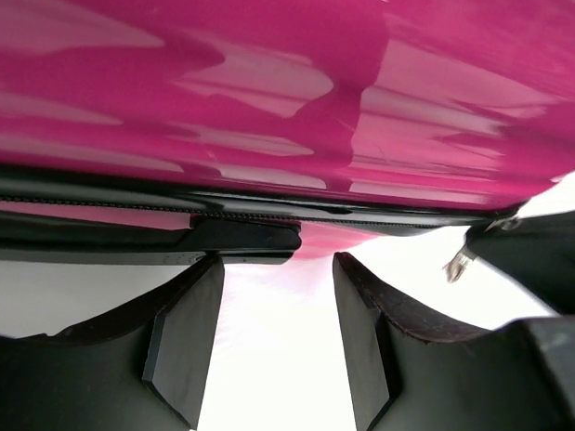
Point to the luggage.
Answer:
[288, 102]

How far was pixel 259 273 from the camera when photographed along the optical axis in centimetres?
23.3

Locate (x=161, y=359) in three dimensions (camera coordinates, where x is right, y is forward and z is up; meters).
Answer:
(-0.028, 0.080, -0.032)

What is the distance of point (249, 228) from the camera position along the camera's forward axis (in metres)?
0.142

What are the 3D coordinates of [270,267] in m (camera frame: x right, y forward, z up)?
(-0.011, 0.237, -0.034)

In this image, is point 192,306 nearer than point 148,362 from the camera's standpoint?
No

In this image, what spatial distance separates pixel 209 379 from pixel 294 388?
5.3cm

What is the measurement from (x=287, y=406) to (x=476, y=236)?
0.475ft

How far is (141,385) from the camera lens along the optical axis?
0.071 meters

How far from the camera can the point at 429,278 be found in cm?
29.6

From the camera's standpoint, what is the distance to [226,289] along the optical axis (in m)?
0.220

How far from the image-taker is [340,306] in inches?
5.13

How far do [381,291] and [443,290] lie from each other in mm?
231

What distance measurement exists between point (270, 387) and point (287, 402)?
14mm

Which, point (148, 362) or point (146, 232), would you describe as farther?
point (146, 232)

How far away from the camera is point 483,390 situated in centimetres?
4.0

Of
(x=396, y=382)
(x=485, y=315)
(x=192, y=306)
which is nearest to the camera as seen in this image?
(x=396, y=382)

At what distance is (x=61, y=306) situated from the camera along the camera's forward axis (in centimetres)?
18.0
